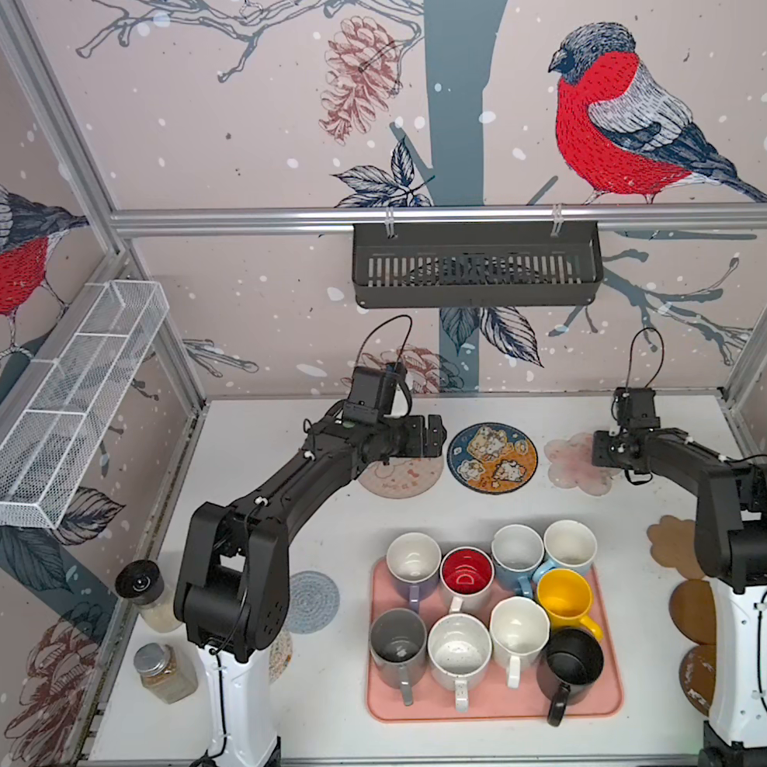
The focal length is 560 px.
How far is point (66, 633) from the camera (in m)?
0.855
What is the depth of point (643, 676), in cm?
85.6
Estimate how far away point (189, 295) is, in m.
1.084
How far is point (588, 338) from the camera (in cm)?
117.3
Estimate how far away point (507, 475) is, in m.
1.093
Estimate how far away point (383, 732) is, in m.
0.812
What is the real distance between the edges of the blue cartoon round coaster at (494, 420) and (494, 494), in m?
0.171
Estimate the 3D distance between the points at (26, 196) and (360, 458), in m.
0.600
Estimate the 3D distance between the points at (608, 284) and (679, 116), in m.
0.297
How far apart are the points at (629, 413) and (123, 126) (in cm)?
89.5
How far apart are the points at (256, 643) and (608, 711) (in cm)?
54.6
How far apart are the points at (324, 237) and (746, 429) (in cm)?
96.6
